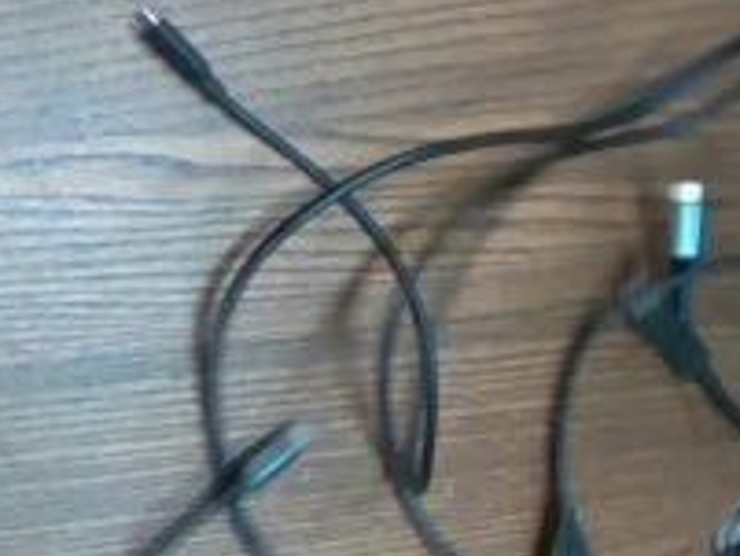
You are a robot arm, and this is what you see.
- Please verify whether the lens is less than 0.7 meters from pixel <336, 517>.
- yes
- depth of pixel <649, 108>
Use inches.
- 19.3 inches
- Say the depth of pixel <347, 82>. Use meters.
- 0.436 meters
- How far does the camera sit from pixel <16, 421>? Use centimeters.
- 37.8 centimeters
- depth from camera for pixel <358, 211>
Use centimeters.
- 43.3 centimeters
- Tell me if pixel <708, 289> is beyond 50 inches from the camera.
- no
